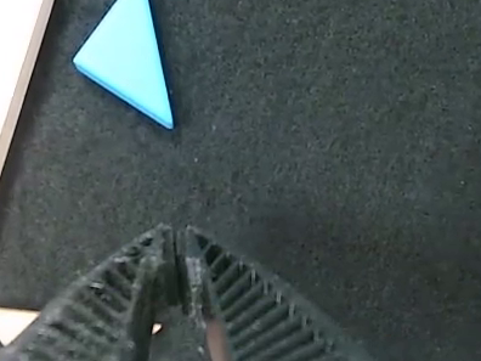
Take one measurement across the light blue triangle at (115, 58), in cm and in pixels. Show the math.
Actual size ≈ 2.5 cm
Opposite edges: (75, 67), (159, 49)
Apparent size = √((159 - 75)² + (67 - 49)²) = 86 px
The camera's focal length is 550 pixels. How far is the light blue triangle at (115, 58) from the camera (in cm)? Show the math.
Depth = focal length · actual size / apparent size = 550 · 2.5 / 86 = 16.0 cm
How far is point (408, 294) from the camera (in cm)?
16.2
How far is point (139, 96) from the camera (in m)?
0.158
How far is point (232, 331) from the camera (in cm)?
9.8
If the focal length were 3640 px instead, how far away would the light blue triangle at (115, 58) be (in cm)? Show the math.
Depth = focal length · actual size / apparent size = 3640 · 2.5 / 86 = 105.8 cm
